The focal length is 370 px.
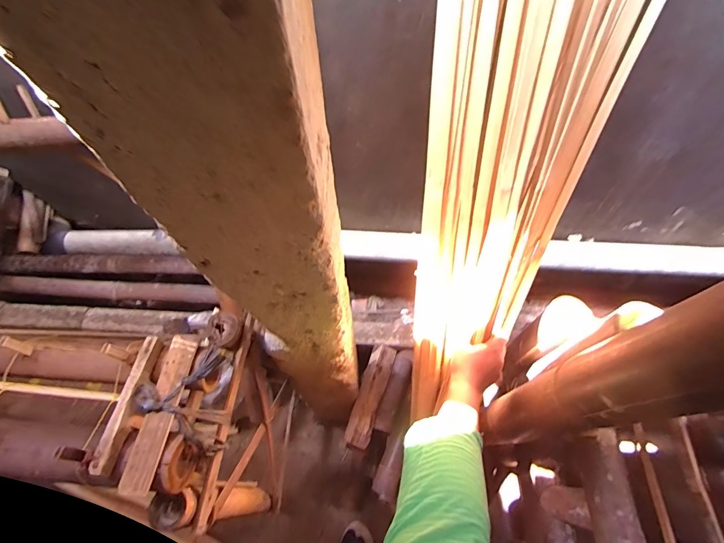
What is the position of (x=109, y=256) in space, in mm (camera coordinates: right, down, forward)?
(-912, -54, 1331)

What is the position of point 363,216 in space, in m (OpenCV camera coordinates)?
(0.007, -0.207, 1.382)

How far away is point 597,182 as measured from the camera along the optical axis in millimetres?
1166

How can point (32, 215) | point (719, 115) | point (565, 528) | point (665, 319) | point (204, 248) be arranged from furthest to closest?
point (32, 215) > point (719, 115) > point (565, 528) > point (204, 248) > point (665, 319)

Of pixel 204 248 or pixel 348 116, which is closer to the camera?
pixel 204 248

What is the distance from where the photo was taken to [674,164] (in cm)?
110.0

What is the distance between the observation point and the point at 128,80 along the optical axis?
0.221m

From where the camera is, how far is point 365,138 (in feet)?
3.526

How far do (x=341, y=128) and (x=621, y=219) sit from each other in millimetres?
1066

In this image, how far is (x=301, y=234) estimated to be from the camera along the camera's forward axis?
35.2 centimetres

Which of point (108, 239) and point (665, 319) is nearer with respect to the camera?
point (665, 319)

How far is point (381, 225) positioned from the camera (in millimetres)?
1411

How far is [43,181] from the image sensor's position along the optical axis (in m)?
1.374

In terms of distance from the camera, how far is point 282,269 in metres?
0.417

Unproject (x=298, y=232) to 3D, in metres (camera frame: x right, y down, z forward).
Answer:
(-0.060, -0.036, 0.348)

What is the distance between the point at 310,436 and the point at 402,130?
1.098m

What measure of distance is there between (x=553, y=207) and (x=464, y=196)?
0.164 meters

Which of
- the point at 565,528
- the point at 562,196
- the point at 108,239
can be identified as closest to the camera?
the point at 562,196

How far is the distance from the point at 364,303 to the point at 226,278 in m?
1.376

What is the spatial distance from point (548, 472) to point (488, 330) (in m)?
0.392

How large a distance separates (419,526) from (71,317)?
52.07 inches

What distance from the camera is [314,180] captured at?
288 mm
